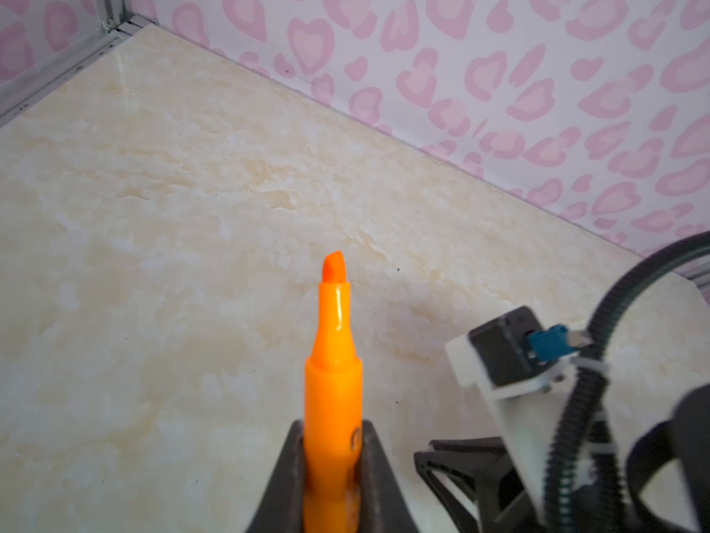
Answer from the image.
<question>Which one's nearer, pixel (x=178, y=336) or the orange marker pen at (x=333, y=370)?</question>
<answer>the orange marker pen at (x=333, y=370)</answer>
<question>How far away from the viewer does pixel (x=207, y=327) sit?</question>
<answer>approximately 25.1 centimetres</answer>
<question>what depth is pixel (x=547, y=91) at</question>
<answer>approximately 48.8 centimetres</answer>
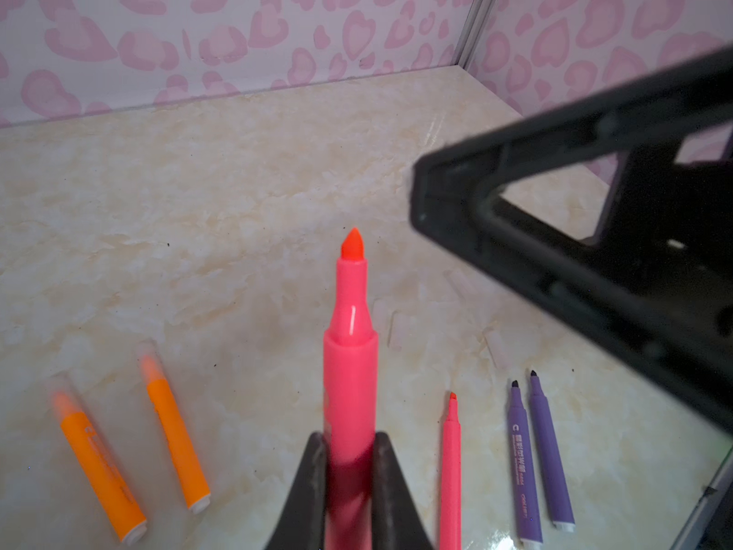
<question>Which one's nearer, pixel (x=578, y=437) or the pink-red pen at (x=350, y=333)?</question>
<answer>the pink-red pen at (x=350, y=333)</answer>
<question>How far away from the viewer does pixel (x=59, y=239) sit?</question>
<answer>approximately 30.0 centimetres</answer>
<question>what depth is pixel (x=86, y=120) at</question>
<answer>approximately 39.7 centimetres</answer>
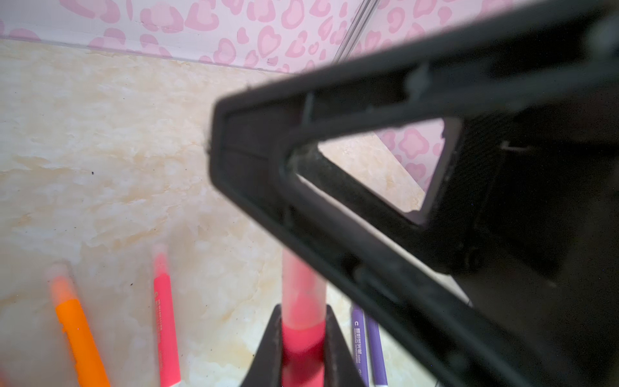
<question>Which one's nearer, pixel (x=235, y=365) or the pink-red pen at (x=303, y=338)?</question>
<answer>the pink-red pen at (x=303, y=338)</answer>
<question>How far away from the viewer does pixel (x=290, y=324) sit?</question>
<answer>approximately 7.0 centimetres</answer>
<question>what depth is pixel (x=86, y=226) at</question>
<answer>approximately 23.5 centimetres</answer>
